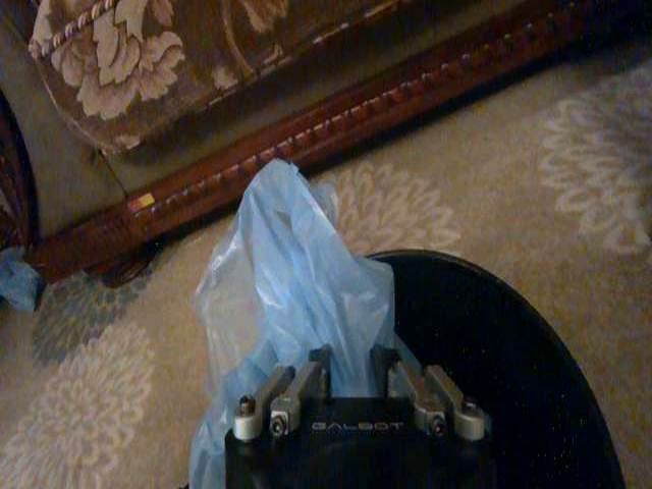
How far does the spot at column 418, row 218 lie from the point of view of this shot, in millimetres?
638 millimetres
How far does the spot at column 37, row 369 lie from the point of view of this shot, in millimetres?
757 millimetres
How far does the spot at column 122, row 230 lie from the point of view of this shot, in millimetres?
732 millimetres
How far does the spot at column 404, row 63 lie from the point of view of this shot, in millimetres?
643 millimetres
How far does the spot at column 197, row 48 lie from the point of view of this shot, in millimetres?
501 millimetres
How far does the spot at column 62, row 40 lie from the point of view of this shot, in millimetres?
485 millimetres
